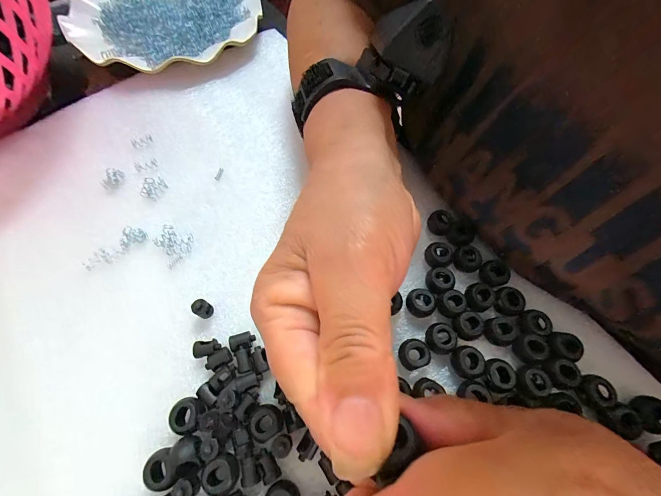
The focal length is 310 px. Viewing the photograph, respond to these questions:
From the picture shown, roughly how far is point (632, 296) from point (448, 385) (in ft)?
0.33

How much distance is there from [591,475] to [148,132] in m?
0.32

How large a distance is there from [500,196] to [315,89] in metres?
0.13

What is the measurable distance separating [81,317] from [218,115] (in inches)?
7.39

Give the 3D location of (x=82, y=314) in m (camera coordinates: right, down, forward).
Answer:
(-0.161, 0.043, 0.199)

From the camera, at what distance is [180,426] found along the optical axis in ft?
0.53

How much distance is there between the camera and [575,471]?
0.07m

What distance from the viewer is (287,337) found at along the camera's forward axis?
105 mm

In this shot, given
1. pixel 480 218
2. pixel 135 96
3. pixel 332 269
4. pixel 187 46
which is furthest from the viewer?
pixel 187 46

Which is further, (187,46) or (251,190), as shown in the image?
(187,46)

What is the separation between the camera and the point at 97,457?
0.557 feet

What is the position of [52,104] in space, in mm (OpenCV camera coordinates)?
(-260, -135, 288)

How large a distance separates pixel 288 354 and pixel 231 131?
0.22 metres

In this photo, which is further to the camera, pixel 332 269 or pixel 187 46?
pixel 187 46

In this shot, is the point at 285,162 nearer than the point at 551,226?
No

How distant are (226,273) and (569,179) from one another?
21.3cm

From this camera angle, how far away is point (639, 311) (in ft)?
0.50

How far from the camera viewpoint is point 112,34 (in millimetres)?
308

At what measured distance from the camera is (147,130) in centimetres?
25.6

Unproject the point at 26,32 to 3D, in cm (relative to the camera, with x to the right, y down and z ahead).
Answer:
(-22.9, -16.3, 23.2)

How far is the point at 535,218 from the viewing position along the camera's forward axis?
180 millimetres

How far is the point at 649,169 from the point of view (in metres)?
0.15

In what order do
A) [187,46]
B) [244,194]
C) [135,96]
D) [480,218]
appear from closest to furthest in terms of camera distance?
1. [480,218]
2. [244,194]
3. [135,96]
4. [187,46]
